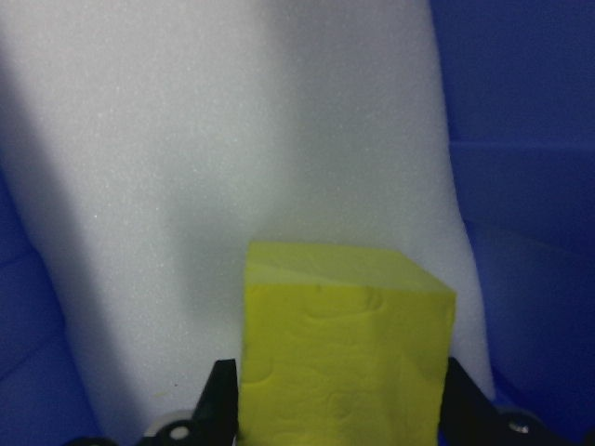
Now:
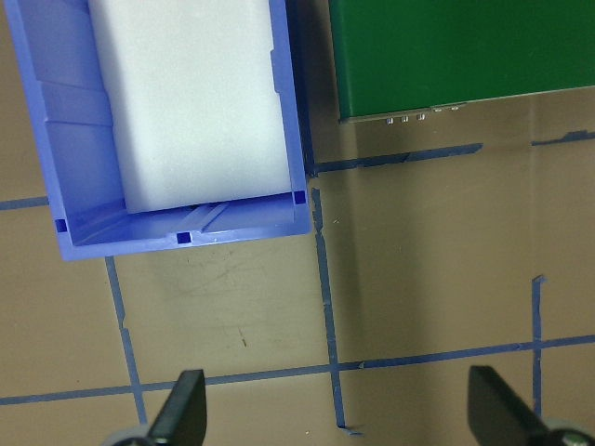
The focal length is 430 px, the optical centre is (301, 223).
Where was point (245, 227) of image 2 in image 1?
out of view
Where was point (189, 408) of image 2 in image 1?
on the gripper
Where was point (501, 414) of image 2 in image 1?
on the gripper
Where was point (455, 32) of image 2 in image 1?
out of view
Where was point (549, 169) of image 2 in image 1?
out of view
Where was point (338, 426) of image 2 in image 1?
out of view
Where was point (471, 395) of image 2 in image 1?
on the gripper
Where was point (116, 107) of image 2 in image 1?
[69, 283]
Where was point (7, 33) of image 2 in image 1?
out of view
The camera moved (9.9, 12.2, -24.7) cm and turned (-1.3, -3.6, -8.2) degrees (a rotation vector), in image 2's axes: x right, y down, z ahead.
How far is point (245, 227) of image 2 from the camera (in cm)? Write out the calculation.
In image 1: out of view, so can't triangulate
Depth ≈ 34.5 cm
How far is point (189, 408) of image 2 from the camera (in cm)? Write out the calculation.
In image 1: it moves with the camera, so can't triangulate
Depth ≈ 12.2 cm
